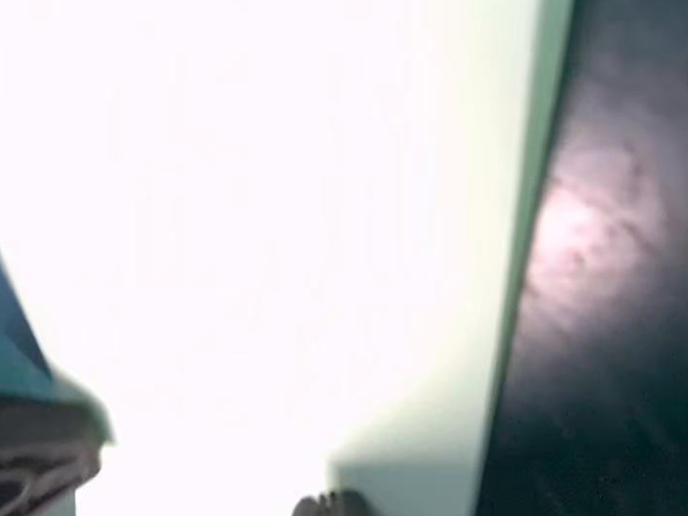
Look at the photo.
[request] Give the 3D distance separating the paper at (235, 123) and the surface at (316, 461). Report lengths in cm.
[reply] About 4.8 cm.
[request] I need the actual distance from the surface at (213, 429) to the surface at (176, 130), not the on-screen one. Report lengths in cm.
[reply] About 5.3 cm apart.
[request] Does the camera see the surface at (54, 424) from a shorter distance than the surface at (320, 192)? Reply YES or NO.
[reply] NO
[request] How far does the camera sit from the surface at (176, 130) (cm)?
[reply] That's 7.9 cm.
